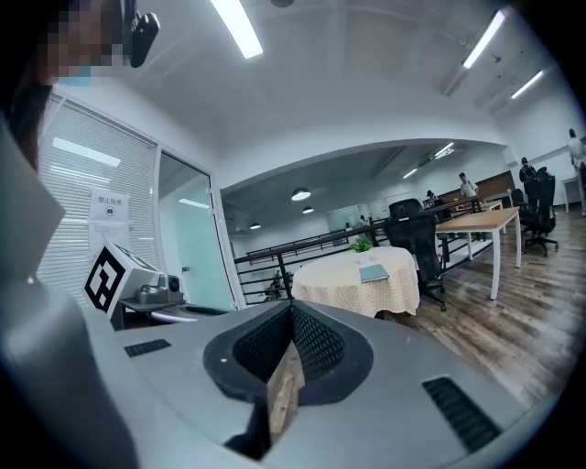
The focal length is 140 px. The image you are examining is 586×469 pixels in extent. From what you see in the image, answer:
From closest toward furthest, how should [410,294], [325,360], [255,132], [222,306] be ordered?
[325,360] → [410,294] → [222,306] → [255,132]

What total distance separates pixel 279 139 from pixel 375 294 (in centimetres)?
231.1

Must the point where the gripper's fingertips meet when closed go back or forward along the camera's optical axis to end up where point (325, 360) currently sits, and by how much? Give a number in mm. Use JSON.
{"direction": "back", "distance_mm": 42}

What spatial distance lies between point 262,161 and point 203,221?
127.3 cm

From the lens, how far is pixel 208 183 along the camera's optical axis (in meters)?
1.870

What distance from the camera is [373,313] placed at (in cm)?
63.8

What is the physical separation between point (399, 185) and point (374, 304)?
670.2 centimetres

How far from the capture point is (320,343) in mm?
70

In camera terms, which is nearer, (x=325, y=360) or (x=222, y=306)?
(x=325, y=360)

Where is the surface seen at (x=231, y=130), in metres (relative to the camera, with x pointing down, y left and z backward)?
(-1.906, 1.107, -2.070)

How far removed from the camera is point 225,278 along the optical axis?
1786 mm

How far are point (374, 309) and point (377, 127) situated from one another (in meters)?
2.492

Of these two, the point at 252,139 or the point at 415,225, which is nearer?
the point at 415,225

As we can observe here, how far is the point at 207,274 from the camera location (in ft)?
6.022

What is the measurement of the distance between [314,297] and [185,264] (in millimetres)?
2184

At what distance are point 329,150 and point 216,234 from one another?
2.023 metres

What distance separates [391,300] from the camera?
0.631m

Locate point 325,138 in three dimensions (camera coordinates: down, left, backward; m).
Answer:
(-1.422, -0.513, -1.789)

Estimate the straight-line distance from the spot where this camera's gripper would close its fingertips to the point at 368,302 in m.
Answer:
0.755

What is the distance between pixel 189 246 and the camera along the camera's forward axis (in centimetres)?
190.1

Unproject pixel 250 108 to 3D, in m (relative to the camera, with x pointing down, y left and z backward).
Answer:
(-2.311, 0.752, -1.961)

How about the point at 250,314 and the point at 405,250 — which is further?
the point at 405,250

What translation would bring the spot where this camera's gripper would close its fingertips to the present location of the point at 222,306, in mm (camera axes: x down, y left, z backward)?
(1033, 1026, -1684)

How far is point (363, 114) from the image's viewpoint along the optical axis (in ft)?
5.498

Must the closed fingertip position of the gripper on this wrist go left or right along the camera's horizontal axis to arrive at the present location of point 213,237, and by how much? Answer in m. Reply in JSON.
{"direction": "left", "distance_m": 1.107}

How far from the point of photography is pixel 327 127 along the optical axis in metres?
1.784

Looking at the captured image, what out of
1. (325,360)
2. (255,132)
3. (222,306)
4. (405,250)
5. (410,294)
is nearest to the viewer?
(325,360)
